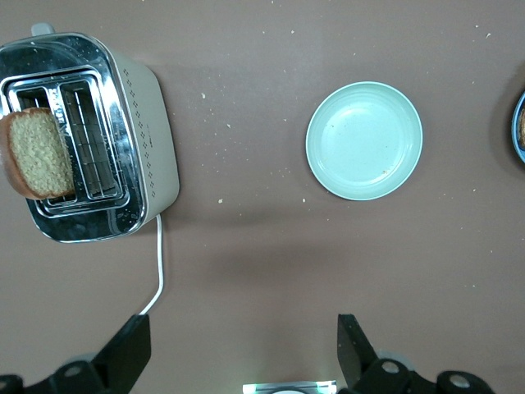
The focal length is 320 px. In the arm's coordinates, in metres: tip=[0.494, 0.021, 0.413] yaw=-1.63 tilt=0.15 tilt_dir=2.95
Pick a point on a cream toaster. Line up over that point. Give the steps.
Cream toaster: at (143, 122)
Spot straight below the gripper: (263, 181)
Error right in the image ≈ -0.154 m
Error up in the image ≈ 0.105 m
Image right, in the arm's axes = (cos(yaw), sin(yaw)) = (cos(-1.63), sin(-1.63)) = (-0.059, -0.998)
Image up, in the arm's axes = (-sin(yaw), cos(yaw)) = (0.998, -0.059)
Move = error right × image right + error up × image up = -0.154 × (-0.059, -0.998) + 0.105 × (0.998, -0.059) = (0.114, 0.147) m
Target = tip + move = (0.494, 0.021) + (0.114, 0.147) = (0.608, 0.168) m
Distance to move = √(0.114² + 0.147²) = 0.186 m
Lined up before moving (within 0.02 m)? 0.186 ≥ 0.02, so no
